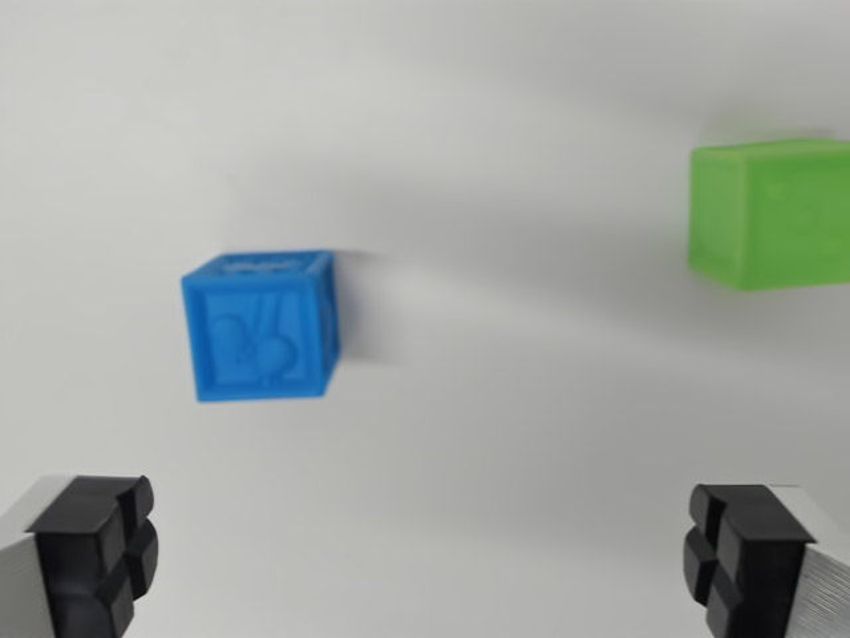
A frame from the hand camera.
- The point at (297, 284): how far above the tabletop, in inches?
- Its height is 2.0 inches.
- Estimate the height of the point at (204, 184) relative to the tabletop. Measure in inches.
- Its height is 0.0 inches.
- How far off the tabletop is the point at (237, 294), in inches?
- It's 2.0 inches up.
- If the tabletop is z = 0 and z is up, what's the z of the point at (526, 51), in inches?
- Its height is 0.0 inches.
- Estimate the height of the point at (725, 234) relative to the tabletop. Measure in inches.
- Its height is 1.6 inches.
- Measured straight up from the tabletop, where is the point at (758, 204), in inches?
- It's 2.0 inches up.
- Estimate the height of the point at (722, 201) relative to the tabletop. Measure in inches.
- It's 1.3 inches up.
